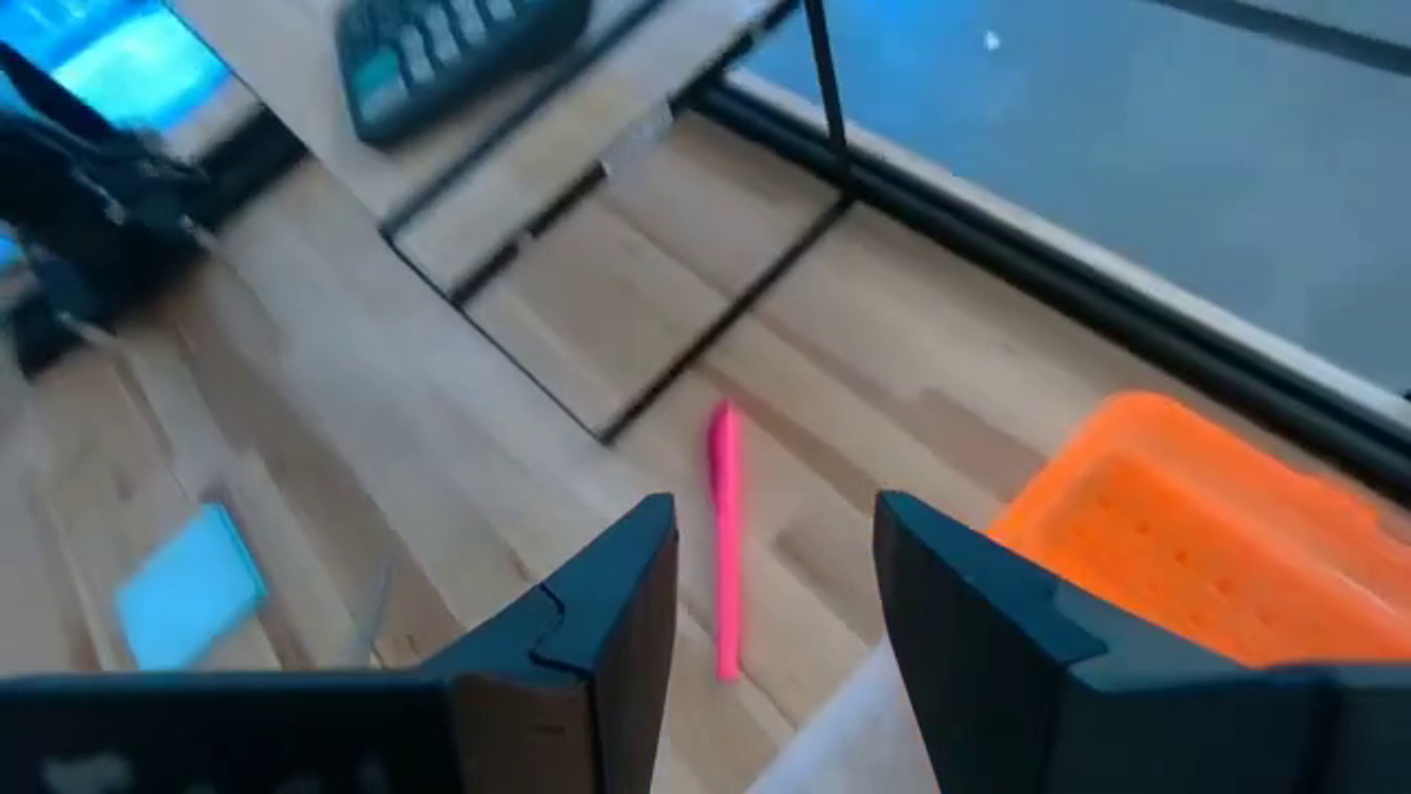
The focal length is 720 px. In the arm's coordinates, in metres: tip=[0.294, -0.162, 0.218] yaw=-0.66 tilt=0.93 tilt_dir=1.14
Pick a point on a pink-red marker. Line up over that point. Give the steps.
Pink-red marker: at (722, 420)
Going straight down, the gripper lands at: (901, 714)
Offset right in the picture ~ -0.074 m
Offset up in the picture ~ 0.140 m
Picture right, in the arm's axes = (cos(yaw), sin(yaw)) = (cos(-0.66), sin(-0.66)) = (0.790, -0.613)
Picture up, in the arm's axes = (-sin(yaw), cos(yaw)) = (0.613, 0.790)
Move = offset right * picture right + offset up * picture up = -0.074 * (0.790, -0.613) + 0.140 * (0.613, 0.790) = (0.027, 0.156) m
New position = tip + move = (0.294, -0.162) + (0.027, 0.156) = (0.321, -0.006) m
Length of the move = sqrt(0.027**2 + 0.156**2) = 0.158 m
Lined up already (within 0.02 m)? 0.158 >= 0.02, so no
